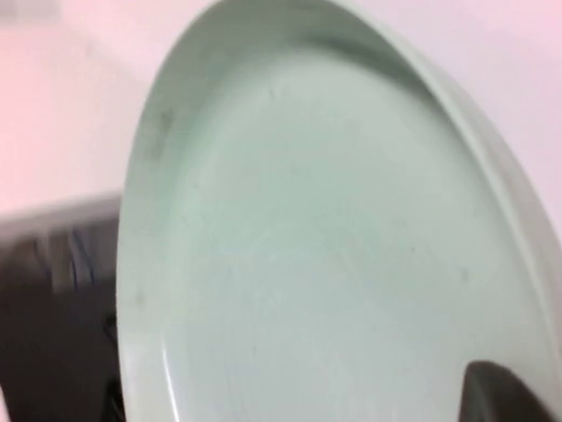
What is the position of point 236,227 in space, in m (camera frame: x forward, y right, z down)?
(0.217, -0.015, 0.006)

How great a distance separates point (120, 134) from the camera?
36.36 inches

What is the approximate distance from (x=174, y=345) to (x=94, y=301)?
1.616 ft

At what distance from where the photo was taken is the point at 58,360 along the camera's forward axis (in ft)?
2.081

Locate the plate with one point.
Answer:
[320,263]

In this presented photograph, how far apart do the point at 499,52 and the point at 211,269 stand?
12.04 inches

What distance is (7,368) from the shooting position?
61.6 cm

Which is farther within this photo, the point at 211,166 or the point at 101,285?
the point at 101,285

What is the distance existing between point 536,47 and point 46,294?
0.534 m

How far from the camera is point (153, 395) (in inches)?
9.82

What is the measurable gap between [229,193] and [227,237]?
0.015 m

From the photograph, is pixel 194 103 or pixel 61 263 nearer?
pixel 194 103

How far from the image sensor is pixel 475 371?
110mm

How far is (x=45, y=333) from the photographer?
660 mm

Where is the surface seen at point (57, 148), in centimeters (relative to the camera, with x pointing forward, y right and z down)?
(87.0, -29.4, -8.2)

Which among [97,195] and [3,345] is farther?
[97,195]

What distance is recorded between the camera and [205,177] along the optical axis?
0.228 metres

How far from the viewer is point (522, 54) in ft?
1.430
